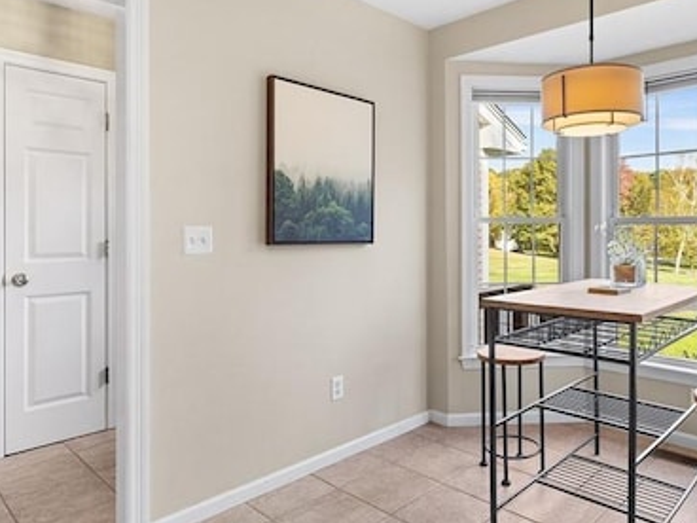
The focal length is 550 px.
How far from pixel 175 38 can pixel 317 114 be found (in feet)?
2.50

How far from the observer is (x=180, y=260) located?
2557 millimetres

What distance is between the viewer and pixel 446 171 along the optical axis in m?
3.50

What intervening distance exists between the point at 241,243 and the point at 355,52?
1.31 m

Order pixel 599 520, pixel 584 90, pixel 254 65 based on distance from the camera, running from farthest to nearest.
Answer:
pixel 254 65 > pixel 599 520 > pixel 584 90

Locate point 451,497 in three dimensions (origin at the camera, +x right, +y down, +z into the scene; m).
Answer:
(0.51, 1.13, 2.65)

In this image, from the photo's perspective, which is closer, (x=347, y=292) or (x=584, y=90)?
(x=584, y=90)

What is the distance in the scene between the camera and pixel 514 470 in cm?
284

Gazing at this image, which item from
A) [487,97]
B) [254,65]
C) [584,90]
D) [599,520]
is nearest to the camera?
[584,90]

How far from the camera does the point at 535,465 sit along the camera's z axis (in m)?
2.88

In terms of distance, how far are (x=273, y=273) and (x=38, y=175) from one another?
1.70m

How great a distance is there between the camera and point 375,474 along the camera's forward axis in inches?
117

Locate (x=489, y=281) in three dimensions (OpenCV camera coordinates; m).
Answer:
(0.97, 0.13, 3.63)

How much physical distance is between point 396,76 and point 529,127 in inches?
37.3

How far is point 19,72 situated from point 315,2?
1.78 metres

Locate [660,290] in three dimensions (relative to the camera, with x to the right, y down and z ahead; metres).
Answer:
(1.39, 0.13, 2.26)

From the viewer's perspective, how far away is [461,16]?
3296mm

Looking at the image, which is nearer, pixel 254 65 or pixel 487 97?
pixel 254 65

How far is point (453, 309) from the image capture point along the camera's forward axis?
3544 mm

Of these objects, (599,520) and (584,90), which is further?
(599,520)

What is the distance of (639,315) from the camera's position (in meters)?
1.69

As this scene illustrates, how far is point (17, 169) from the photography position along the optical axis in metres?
3.52

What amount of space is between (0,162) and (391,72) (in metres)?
2.26
